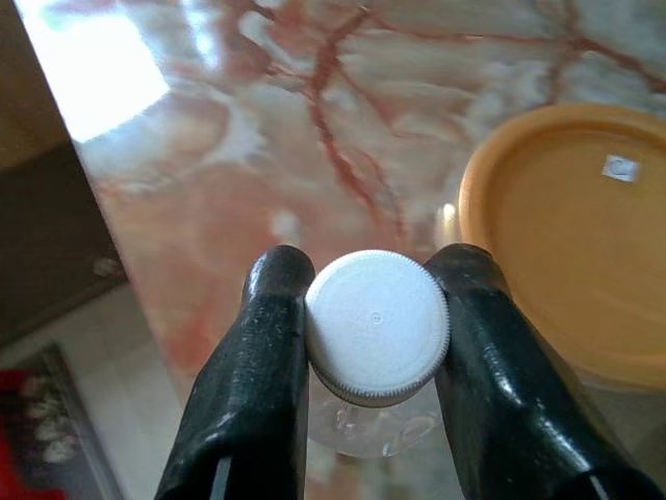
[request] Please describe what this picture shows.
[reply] Two black gripper fingers hold the white ridged cap of a clear container above a glossy, marble-patterned surface, beside a round orange object bearing a small white sticker.
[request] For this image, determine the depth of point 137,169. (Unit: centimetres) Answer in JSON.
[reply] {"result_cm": 25.1}
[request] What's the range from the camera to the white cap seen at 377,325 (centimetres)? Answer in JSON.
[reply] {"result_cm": 7.9}
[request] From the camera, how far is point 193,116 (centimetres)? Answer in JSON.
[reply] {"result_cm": 26.8}
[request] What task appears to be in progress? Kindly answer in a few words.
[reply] Gripping a capped container.
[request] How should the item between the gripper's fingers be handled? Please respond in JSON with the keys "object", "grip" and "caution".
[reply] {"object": "clear container with a white ridged cap", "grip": "hold the ridged sides of the cap evenly between both fingers", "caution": "keep it upright and avoid squeezing too hard"}
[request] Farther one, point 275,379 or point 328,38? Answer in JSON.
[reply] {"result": "point 328,38"}
